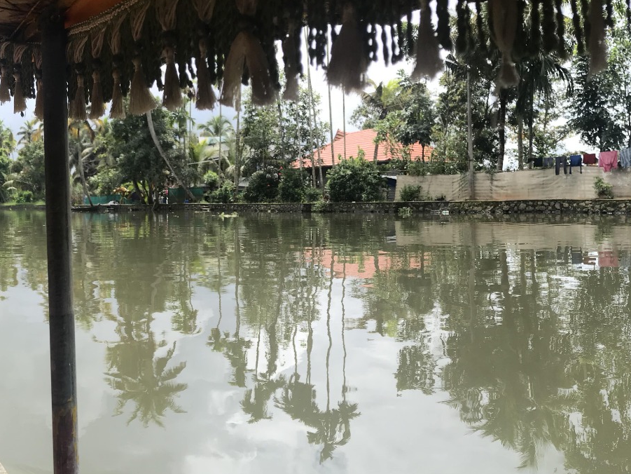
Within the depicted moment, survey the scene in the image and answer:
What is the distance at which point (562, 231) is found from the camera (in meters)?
16.3

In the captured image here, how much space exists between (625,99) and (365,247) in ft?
45.5

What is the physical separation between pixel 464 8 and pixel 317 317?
5.94 meters

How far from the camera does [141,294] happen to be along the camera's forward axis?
8.47m

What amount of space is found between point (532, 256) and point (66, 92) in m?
10.5

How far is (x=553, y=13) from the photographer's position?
4.07 feet

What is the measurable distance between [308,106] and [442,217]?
10.8 meters

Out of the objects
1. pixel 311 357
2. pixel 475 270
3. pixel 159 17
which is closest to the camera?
pixel 159 17

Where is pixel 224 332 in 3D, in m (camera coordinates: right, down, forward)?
(-0.92, 0.95, 6.50)

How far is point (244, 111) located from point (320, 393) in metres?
25.9

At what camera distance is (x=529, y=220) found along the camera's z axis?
2074 cm

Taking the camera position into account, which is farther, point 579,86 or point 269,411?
point 579,86

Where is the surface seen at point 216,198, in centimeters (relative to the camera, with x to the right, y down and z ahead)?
(-502, -190, 3274)

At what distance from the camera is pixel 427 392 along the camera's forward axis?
471 cm

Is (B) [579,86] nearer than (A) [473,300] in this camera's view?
No

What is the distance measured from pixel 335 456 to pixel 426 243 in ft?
34.7

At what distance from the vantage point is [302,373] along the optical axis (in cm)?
521

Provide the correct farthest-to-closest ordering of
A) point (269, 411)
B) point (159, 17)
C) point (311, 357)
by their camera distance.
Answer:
point (311, 357) → point (269, 411) → point (159, 17)

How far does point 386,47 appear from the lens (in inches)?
53.5

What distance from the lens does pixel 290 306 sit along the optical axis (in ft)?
25.3

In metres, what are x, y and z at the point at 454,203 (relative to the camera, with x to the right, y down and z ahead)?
(4.74, -1.13, 23.38)

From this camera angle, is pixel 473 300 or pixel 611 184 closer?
pixel 473 300

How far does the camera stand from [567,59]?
4.19 ft
